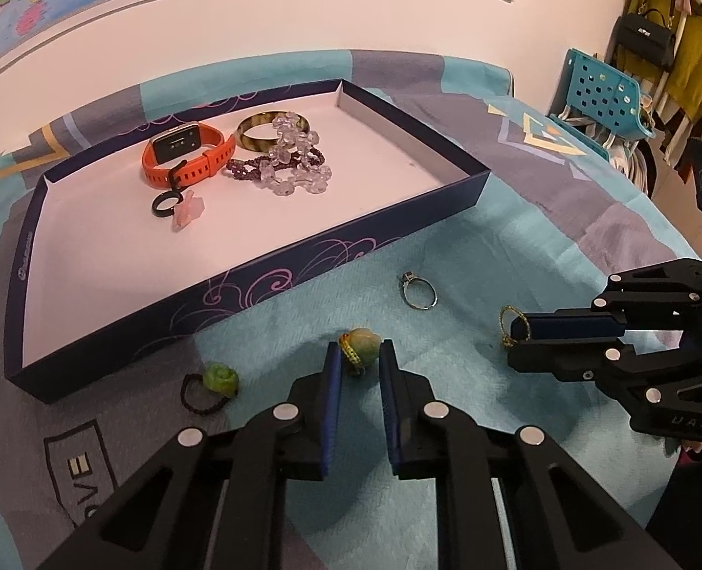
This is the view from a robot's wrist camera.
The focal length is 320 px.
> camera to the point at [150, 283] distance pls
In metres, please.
Somewhere near 0.140 metres.
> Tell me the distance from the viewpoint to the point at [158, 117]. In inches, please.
The point at [158, 117] sits about 9.8 inches away.
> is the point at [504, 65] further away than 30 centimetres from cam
Yes
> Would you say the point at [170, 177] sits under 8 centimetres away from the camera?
No
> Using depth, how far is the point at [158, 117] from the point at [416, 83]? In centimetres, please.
Close to 35.4 centimetres.
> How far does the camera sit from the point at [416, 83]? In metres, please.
0.390 metres, roughly.
